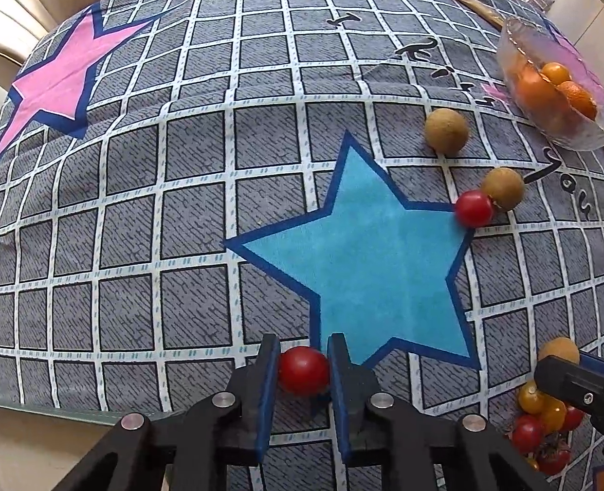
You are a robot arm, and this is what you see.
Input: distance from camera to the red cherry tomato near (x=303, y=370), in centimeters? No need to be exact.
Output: approx. 11 cm
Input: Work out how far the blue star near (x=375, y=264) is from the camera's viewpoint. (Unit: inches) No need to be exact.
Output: approx. 5 in
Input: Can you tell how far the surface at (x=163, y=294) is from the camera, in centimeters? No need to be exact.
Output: approx. 13 cm
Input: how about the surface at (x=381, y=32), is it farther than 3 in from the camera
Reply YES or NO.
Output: YES
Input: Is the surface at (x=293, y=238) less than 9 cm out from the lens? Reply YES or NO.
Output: NO
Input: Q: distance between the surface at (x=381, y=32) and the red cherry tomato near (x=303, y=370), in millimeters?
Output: approx. 239 mm
